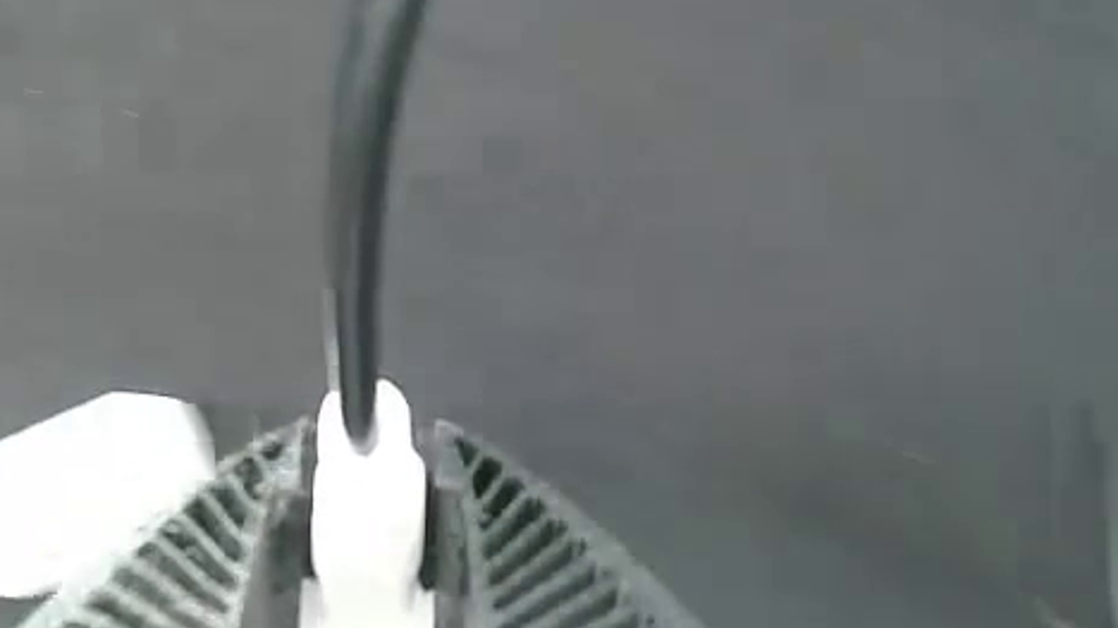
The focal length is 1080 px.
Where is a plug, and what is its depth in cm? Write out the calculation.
Position in the image: (366, 581)
Edges: (311, 526), (426, 526)
Size in pixels = 426 - 311 = 115 px
Actual size ~ 1.3 cm
Depth = focal length * actual size / size in pixels = 1080 * 1.3 / 115 = 12.2 cm
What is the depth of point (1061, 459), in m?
0.24
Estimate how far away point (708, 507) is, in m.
0.24
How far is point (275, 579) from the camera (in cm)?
11.4
